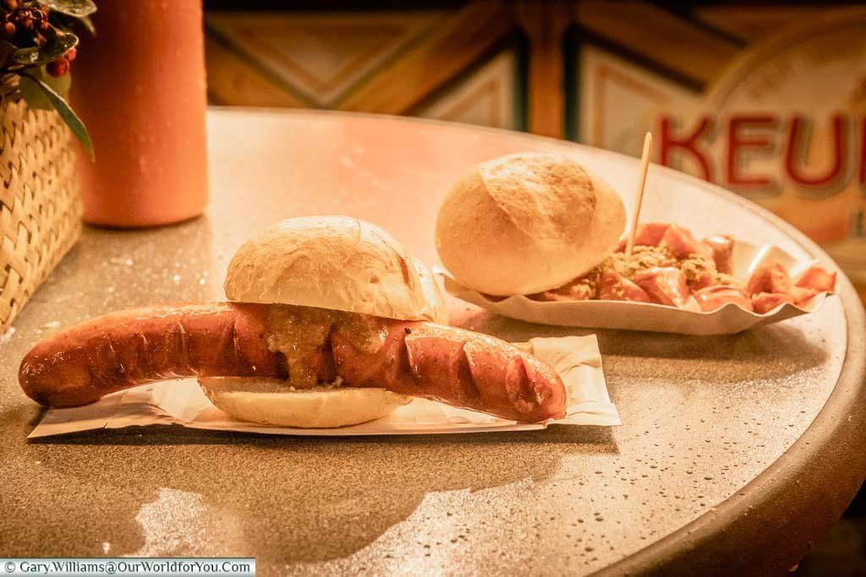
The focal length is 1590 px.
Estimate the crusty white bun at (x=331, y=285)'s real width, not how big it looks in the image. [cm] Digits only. 8.5
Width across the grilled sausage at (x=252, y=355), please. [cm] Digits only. 2.7
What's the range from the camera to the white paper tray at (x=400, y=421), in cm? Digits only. 61.1
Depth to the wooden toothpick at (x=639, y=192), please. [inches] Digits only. 28.8
